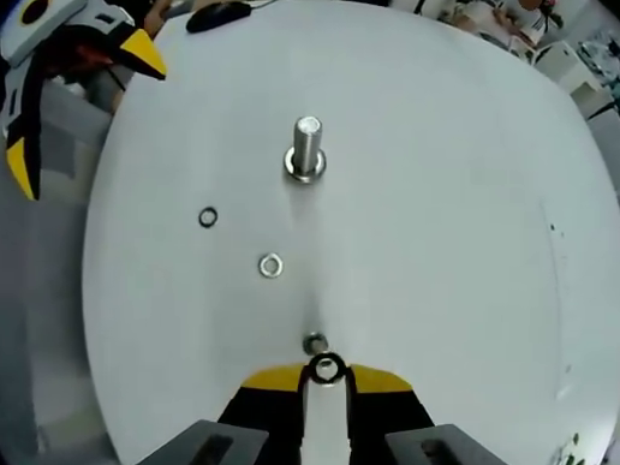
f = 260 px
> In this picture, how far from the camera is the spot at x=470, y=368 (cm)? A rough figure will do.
19cm or so.
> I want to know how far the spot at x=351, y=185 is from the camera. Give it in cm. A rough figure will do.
The depth is 23cm.
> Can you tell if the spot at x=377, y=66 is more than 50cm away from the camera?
no
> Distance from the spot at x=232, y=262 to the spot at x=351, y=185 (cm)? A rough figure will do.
About 12cm.
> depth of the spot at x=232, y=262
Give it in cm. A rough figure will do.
It's roughly 20cm from the lens.
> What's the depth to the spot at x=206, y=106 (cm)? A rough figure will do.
The spot at x=206, y=106 sits about 24cm away.
